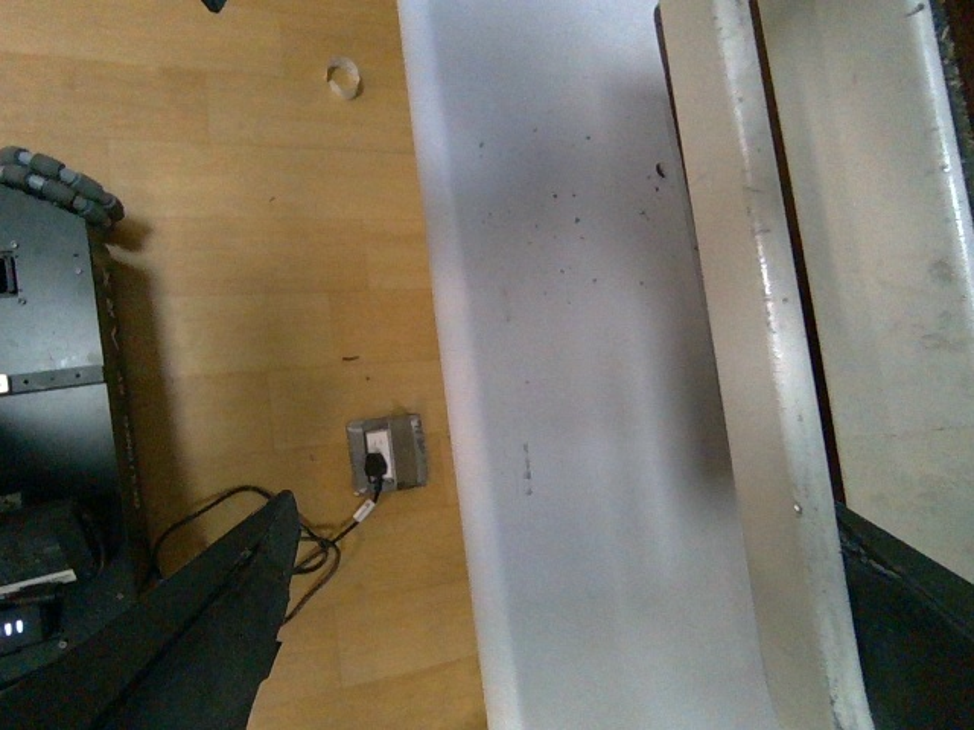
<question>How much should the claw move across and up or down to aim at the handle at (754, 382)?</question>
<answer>Right 3.2 cm, up 2.3 cm.</answer>
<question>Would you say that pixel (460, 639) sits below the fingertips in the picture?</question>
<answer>Yes.</answer>
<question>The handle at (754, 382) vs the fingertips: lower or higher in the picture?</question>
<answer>Higher.</answer>
